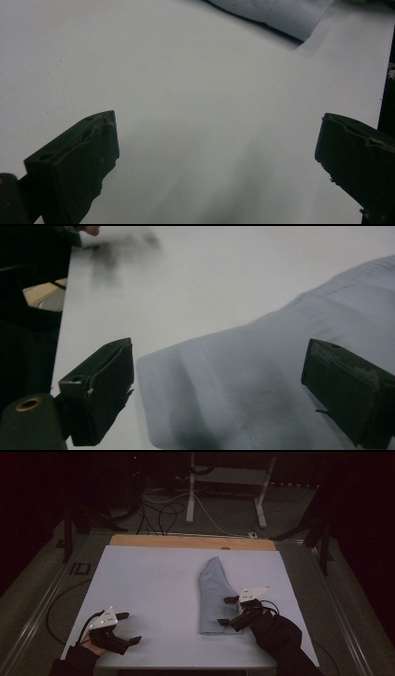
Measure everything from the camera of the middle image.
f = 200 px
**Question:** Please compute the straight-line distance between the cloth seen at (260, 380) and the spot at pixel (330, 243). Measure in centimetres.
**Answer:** My estimate is 26 centimetres.

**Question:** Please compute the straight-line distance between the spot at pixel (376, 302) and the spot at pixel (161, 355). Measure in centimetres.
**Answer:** My estimate is 21 centimetres.

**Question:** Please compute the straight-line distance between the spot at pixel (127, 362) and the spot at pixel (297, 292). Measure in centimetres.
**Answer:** My estimate is 22 centimetres.

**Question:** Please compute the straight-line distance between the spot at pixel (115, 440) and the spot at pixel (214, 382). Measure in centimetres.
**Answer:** My estimate is 9 centimetres.

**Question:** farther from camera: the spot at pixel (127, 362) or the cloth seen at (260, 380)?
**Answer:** I think the cloth seen at (260, 380).

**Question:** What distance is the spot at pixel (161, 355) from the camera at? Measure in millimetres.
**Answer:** It's about 176 millimetres away.

